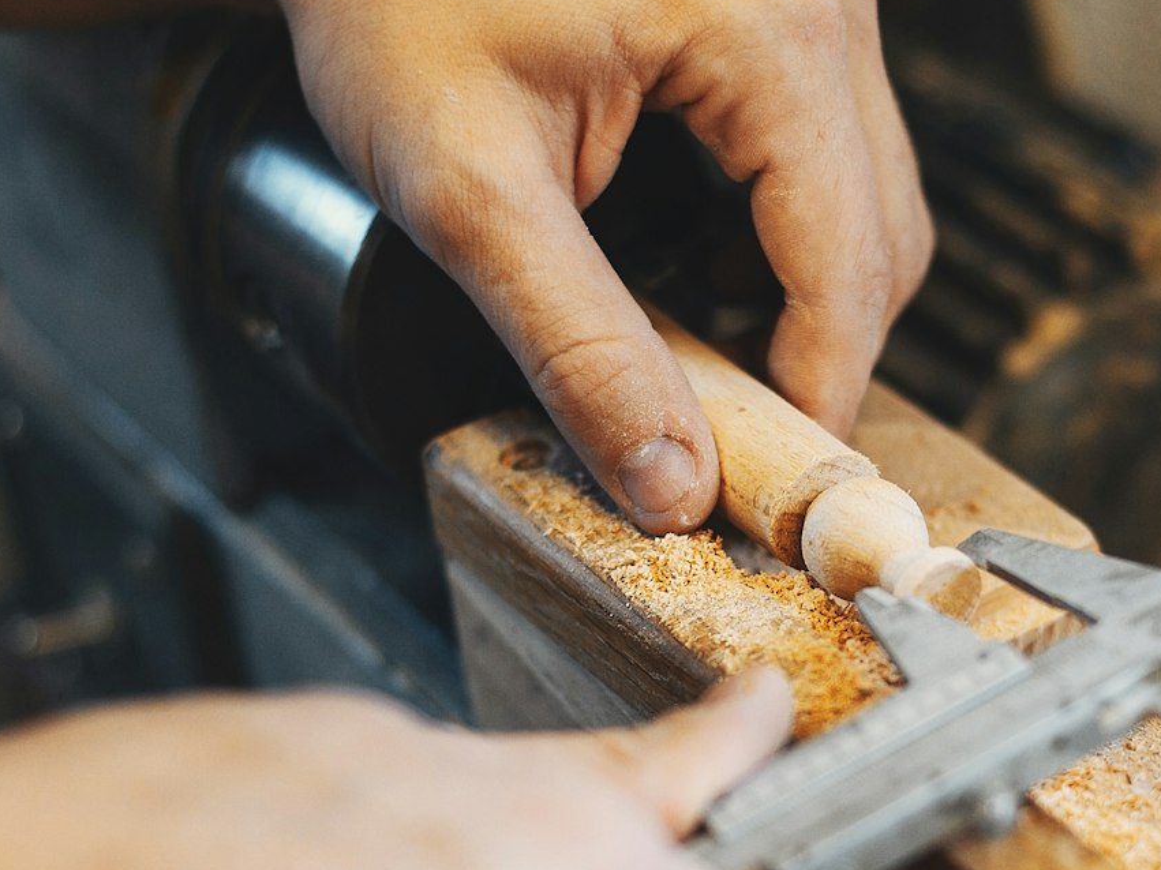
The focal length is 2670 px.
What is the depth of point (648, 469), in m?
0.47
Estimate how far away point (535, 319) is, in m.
0.48
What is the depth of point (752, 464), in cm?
47.3
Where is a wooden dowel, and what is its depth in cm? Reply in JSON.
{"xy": [808, 486], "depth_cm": 46.5}
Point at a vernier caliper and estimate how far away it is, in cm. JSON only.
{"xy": [977, 717], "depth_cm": 38.9}
